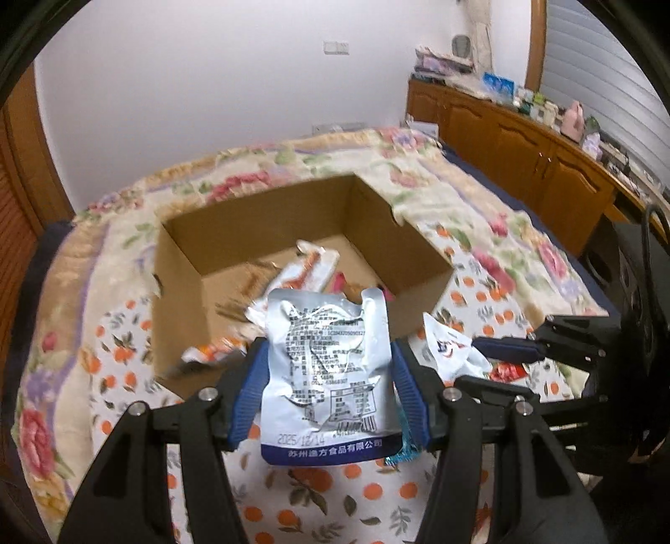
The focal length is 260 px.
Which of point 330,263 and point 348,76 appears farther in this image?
point 348,76

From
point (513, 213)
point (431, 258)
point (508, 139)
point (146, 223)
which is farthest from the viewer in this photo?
point (508, 139)

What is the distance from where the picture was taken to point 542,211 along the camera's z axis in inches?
37.93

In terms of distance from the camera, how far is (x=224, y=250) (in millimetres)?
382

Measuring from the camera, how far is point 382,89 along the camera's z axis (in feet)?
4.882

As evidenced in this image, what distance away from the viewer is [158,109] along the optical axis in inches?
39.78

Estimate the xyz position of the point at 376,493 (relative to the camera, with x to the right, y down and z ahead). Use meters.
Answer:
(0.048, 0.233, 0.202)

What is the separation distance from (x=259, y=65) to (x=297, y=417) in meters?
1.724

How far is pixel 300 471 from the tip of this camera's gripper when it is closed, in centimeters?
20.0

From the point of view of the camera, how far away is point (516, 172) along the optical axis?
1.034 meters

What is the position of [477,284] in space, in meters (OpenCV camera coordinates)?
(0.256, 0.012, 0.403)

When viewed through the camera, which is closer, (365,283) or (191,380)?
(191,380)

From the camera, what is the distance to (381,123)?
5.632 ft

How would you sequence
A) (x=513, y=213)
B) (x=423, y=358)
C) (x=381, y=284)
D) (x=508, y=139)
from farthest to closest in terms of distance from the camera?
(x=508, y=139)
(x=513, y=213)
(x=381, y=284)
(x=423, y=358)

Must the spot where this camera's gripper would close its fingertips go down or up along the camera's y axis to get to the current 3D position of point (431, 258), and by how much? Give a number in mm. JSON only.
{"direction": "up", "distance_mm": 57}

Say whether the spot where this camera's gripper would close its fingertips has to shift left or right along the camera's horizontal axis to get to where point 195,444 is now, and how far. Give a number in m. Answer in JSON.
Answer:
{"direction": "left", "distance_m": 0.037}

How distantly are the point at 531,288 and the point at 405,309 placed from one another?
0.386 meters

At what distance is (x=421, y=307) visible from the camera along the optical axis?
0.278 metres

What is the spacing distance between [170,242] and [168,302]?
11.0 centimetres

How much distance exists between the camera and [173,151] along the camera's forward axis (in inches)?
49.52

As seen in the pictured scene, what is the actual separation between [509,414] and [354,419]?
68mm

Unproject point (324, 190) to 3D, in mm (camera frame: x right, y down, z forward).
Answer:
(-13, -138, 390)

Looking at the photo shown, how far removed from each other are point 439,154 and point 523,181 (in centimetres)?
60.2

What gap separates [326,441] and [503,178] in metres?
1.553

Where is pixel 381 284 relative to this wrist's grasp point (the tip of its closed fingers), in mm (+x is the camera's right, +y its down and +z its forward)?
(77, -24, 266)

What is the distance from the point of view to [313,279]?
0.382 metres

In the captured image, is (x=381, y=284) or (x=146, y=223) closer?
(x=381, y=284)
